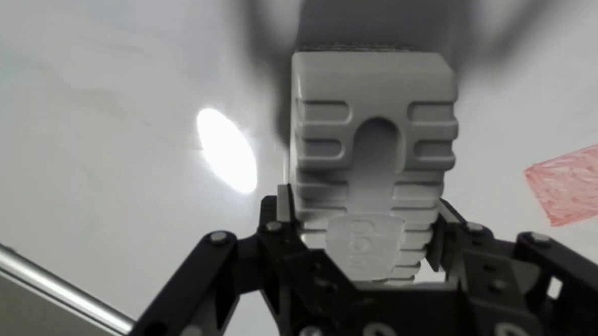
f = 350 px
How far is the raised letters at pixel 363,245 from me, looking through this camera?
0.144 m
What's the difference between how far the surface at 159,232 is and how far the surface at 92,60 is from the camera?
0.064 m
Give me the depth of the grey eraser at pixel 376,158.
0.127 m
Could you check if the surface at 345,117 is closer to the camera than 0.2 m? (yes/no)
yes
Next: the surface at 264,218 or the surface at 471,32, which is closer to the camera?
the surface at 264,218
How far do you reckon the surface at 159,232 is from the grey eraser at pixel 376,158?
0.151 m
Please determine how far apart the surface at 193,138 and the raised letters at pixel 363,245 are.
0.100 m
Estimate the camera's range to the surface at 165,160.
0.184 m
